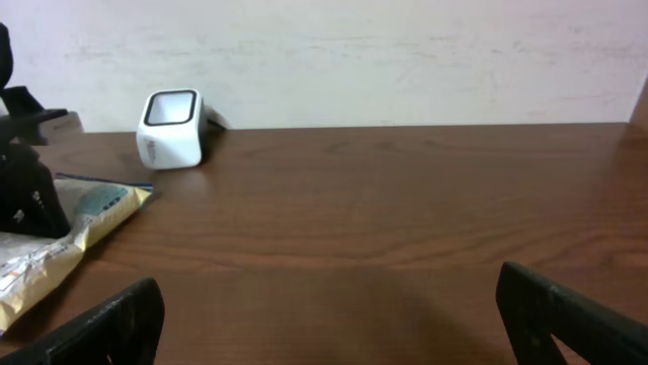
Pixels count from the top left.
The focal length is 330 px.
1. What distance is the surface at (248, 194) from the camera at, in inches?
Somewhere near 16.9 in.
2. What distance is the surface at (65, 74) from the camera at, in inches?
Somewhere near 22.5 in.
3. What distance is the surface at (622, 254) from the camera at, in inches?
Somewhere near 12.7 in.
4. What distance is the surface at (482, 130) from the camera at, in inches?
Somewhere near 23.1 in.
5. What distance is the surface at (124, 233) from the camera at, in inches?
Somewhere near 14.6 in.
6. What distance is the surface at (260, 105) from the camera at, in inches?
Somewhere near 23.5 in.
